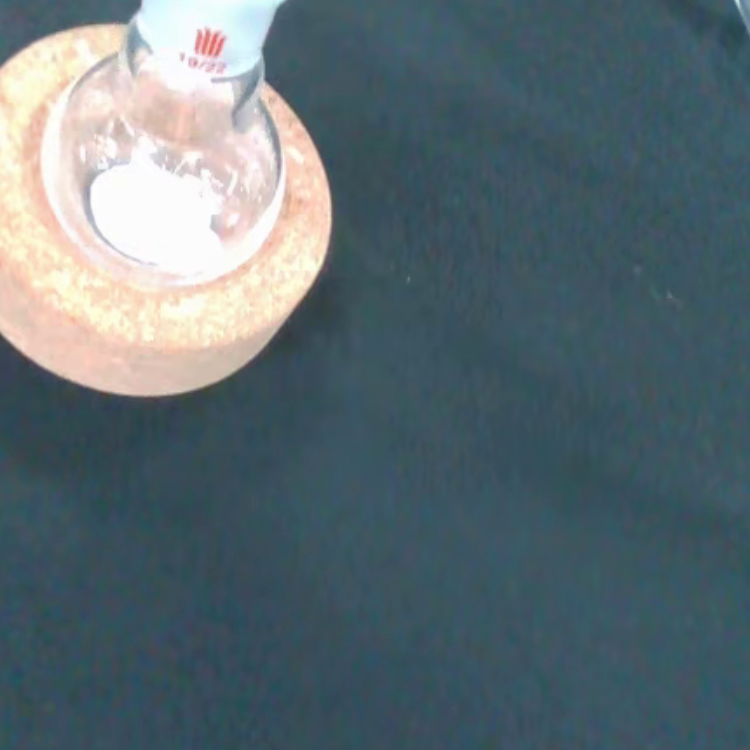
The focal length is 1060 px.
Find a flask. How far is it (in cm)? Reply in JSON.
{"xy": [164, 163], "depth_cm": 22.1}
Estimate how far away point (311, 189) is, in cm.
24.7
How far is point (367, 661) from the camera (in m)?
0.242
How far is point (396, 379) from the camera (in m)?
0.273
